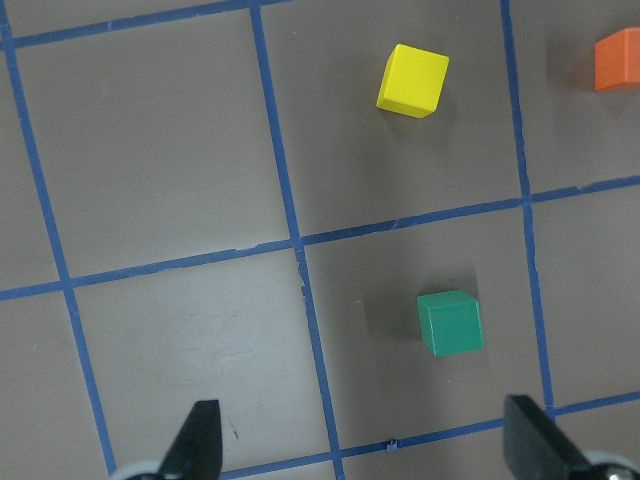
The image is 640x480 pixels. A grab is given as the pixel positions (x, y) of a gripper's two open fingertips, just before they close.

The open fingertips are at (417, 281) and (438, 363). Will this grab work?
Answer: Yes

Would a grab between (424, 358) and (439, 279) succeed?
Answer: Yes

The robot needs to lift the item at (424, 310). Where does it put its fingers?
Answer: [[406, 330], [485, 313]]

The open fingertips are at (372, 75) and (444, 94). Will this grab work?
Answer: Yes

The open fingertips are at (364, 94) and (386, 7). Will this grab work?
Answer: No

